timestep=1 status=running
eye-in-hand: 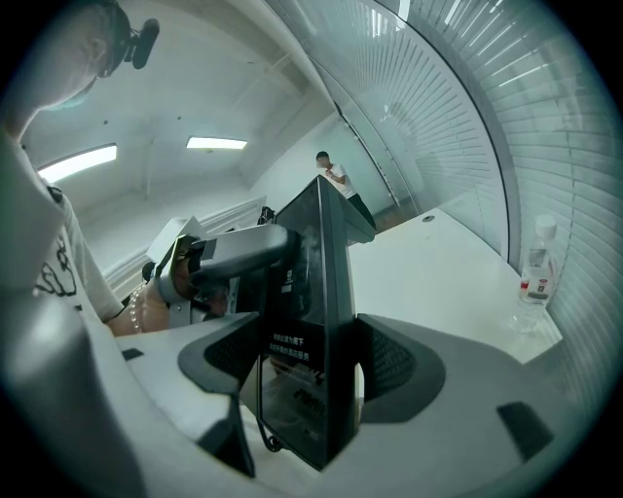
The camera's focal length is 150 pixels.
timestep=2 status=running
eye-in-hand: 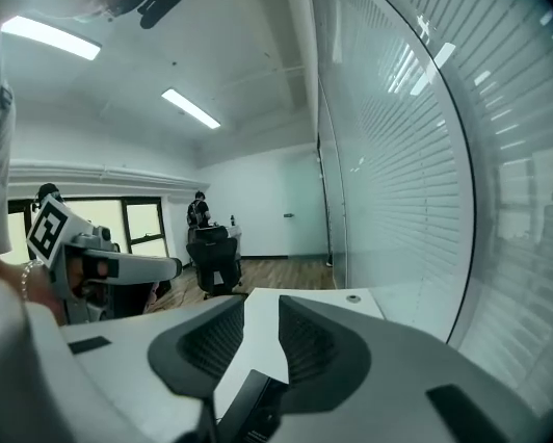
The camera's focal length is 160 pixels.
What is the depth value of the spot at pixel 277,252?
About 378.8 centimeters.

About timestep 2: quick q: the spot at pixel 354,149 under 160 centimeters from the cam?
Yep.

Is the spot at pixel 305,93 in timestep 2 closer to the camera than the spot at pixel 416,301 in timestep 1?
Nope.

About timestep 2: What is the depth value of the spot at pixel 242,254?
About 400.8 centimeters.

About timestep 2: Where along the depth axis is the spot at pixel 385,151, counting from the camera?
About 47.4 centimeters.

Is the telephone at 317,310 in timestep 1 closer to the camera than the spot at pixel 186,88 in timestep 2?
Yep.

